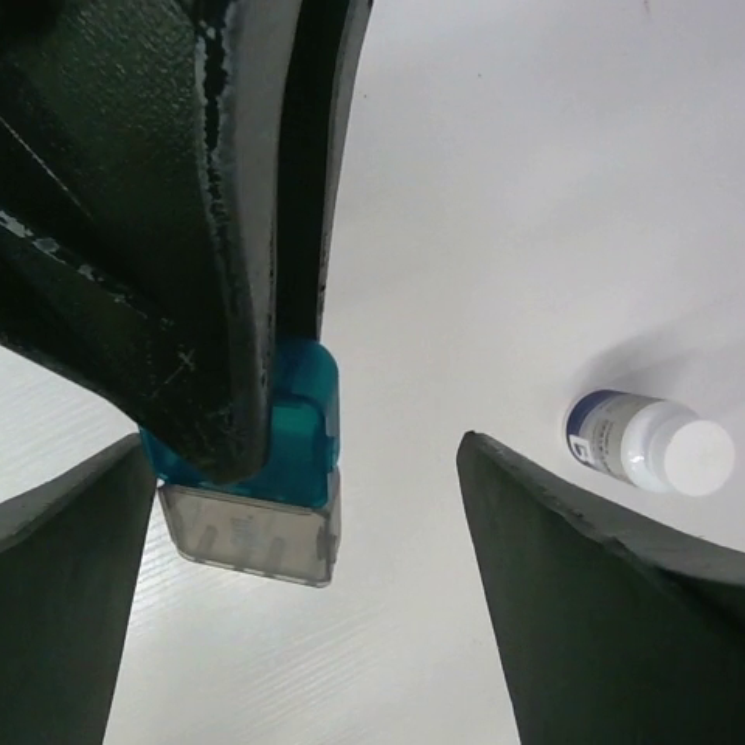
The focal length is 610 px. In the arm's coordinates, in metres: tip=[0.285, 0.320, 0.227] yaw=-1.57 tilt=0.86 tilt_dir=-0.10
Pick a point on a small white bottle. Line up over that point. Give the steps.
Small white bottle: at (643, 441)
Where the gripper would land: (306, 444)
Offset right in the picture ≈ 0.189 m
Offset up in the picture ≈ -0.022 m
Picture right, in the arm's axes = (cos(yaw), sin(yaw)) = (cos(-1.57), sin(-1.57)) = (0.001, -1.000)
Picture up, in the arm's axes = (-sin(yaw), cos(yaw)) = (1.000, 0.001)
Move = offset right * picture right + offset up * picture up = 0.189 * (0.001, -1.000) + (-0.022) * (1.000, 0.001) = (-0.022, -0.189) m
New position = tip + move = (0.285, 0.320) + (-0.022, -0.189) = (0.263, 0.131) m
Distance to move = sqrt((-0.022)^2 + (-0.189)^2) = 0.190 m
Lined up before moving (within 0.02 m)? 0.190 >= 0.02, so no
